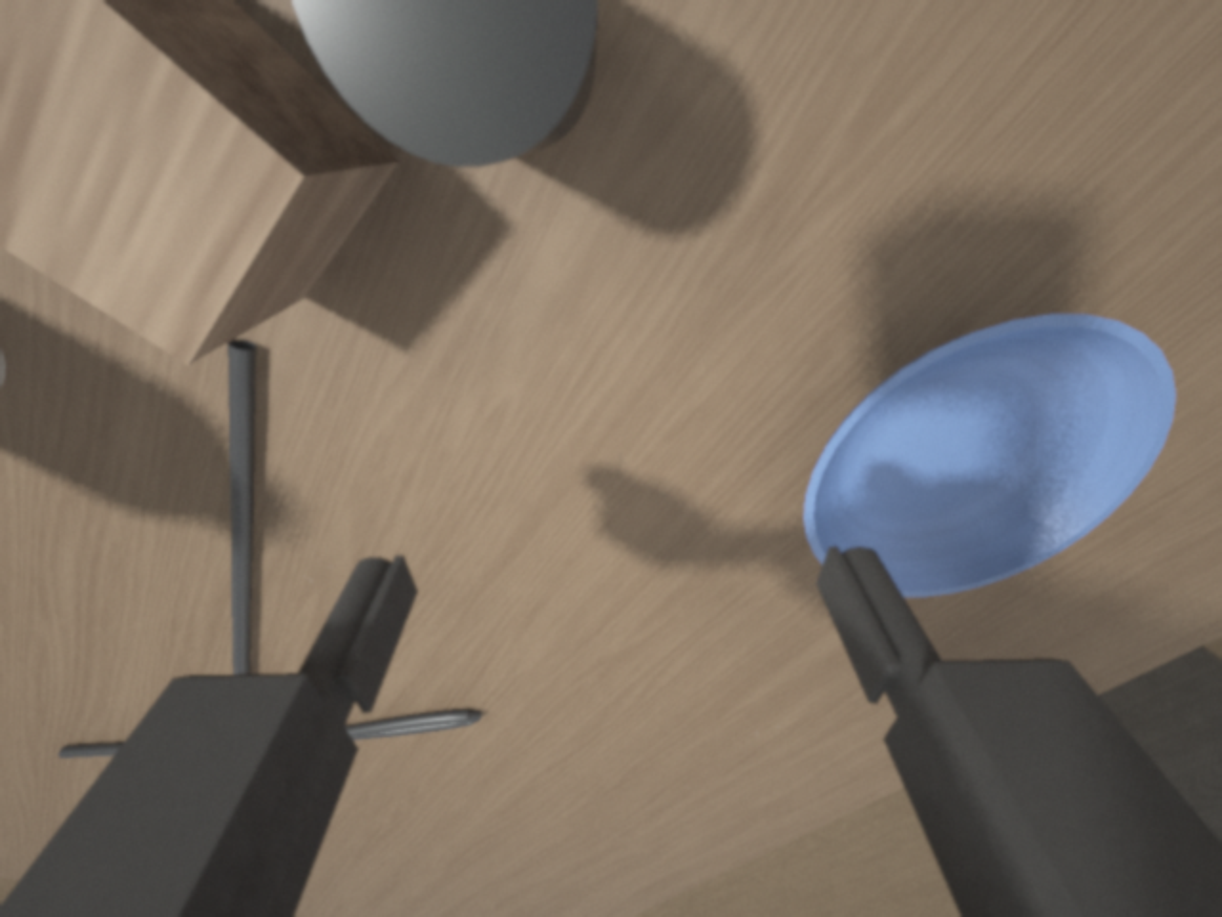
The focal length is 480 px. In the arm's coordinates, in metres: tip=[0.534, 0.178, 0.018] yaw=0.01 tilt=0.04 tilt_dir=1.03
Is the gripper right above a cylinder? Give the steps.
Cylinder: at (459, 71)
Spot straight below the gripper: (607, 401)
Gap right in the image ~ -0.018 m
Gap up in the image ~ 0.078 m
Image right, in the arm's axes = (cos(yaw), sin(yaw)) = (cos(0.01), sin(0.01)) = (1.000, 0.010)
Image up, in the arm's axes = (-sin(yaw), cos(yaw)) = (-0.010, 1.000)
Move = gap right * image right + gap up * image up = -0.018 * (1.000, 0.010) + 0.078 * (-0.010, 1.000) = (-0.019, 0.078) m
Goal = tip + move = (0.534, 0.178) + (-0.019, 0.078) = (0.515, 0.256) m
Distance to move = sqrt((-0.019)**2 + 0.078**2) = 0.080 m
Lined up (within 0.02 m)? 0.080 >= 0.02, so no
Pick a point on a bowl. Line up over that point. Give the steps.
Bowl: at (993, 451)
Spot straight below the gripper: (607, 401)
Gap right in the image ~ 0.132 m
Gap up in the image ~ -0.022 m
Image right, in the arm's axes = (cos(yaw), sin(yaw)) = (cos(0.01), sin(0.01)) = (1.000, 0.010)
Image up, in the arm's axes = (-sin(yaw), cos(yaw)) = (-0.010, 1.000)
Move = gap right * image right + gap up * image up = 0.132 * (1.000, 0.010) + (-0.022) * (-0.010, 1.000) = (0.132, -0.021) m
Goal = tip + move = (0.534, 0.178) + (0.132, -0.021) = (0.666, 0.157) m
Distance to move = sqrt(0.132**2 + (-0.021)**2) = 0.134 m
Lined up to begin with (within 0.02 m)? 0.134 >= 0.02, so no
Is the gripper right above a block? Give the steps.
Block: at (174, 165)
Spot straight below the gripper: (607, 401)
Gap right in the image ~ -0.068 m
Gap up in the image ~ 0.069 m
Image right, in the arm's axes = (cos(yaw), sin(yaw)) = (cos(0.01), sin(0.01)) = (1.000, 0.010)
Image up, in the arm's axes = (-sin(yaw), cos(yaw)) = (-0.010, 1.000)
Move = gap right * image right + gap up * image up = -0.068 * (1.000, 0.010) + 0.069 * (-0.010, 1.000) = (-0.069, 0.068) m
Goal = tip + move = (0.534, 0.178) + (-0.069, 0.068) = (0.465, 0.246) m
Distance to move = sqrt((-0.069)**2 + 0.068**2) = 0.097 m
Lined up (within 0.02 m)? 0.097 >= 0.02, so no
